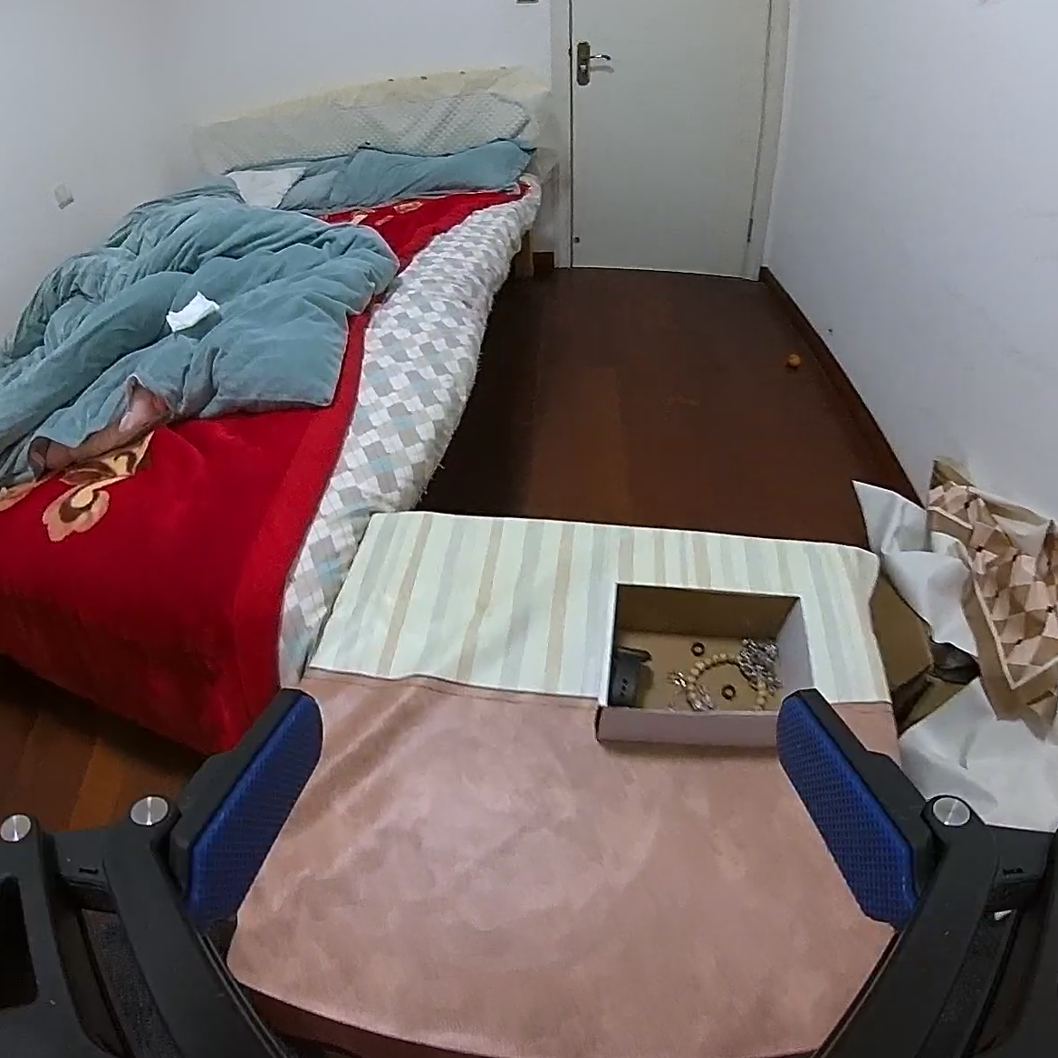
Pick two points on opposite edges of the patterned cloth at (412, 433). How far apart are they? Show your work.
Actual size ~ 13.8 cm
Edges: (355, 412), (445, 446)
Size in the image = sqrt((445 - 355)**2 + (446 - 412)**2) = 96 px
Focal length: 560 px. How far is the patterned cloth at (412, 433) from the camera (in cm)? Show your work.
Depth = focal length * actual size / size in the image = 560 * 13.8 / 96 = 80.5 cm
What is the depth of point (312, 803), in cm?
40.2
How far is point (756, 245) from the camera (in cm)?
214.0
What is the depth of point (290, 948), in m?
0.311
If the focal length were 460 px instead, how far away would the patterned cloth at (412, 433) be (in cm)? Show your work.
Depth = focal length * actual size / size in the image = 460 * 13.8 / 96 = 66.1 cm
